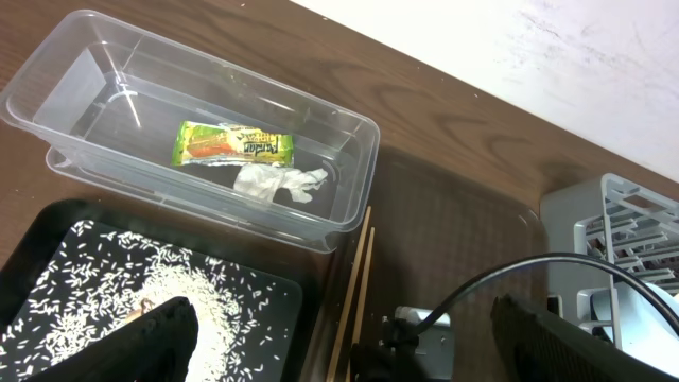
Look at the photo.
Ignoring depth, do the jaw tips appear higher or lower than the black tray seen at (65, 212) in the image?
lower
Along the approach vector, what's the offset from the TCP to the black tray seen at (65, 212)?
0.228 metres
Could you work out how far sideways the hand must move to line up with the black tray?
0.279 metres to the left
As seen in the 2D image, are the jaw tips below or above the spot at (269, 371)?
above
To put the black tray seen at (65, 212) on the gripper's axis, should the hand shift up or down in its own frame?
down
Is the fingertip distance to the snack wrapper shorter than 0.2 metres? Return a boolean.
false
